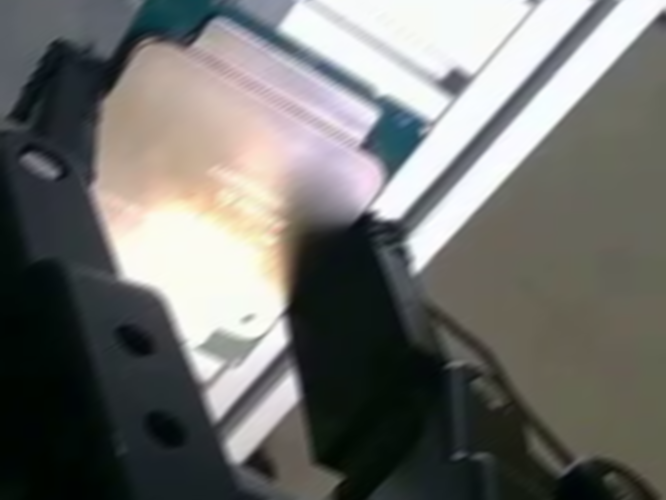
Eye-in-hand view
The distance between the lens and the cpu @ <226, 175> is 137 mm.
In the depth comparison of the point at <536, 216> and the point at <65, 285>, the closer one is the point at <65, 285>.
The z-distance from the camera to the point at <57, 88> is 128 mm.
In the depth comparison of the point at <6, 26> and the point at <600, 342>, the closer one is the point at <6, 26>.
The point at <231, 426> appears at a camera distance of 420 mm.
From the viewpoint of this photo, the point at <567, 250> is 1410 mm away.
